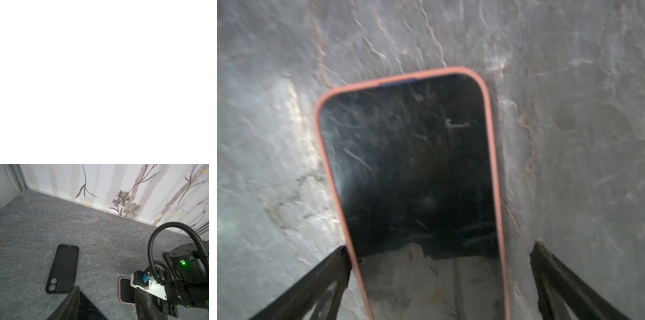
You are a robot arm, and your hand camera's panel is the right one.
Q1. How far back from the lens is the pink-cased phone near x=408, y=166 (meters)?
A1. Depth: 0.082 meters.

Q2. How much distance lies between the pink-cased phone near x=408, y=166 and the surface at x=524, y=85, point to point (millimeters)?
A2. About 67 millimeters, straight-line.

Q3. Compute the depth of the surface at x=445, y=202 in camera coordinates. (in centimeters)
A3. 8.7 centimeters, roughly.

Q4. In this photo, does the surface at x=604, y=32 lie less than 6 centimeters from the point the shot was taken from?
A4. no

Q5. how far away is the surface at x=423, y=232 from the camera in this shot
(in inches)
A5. About 3.5 inches.

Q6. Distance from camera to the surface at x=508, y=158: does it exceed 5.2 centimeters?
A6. yes

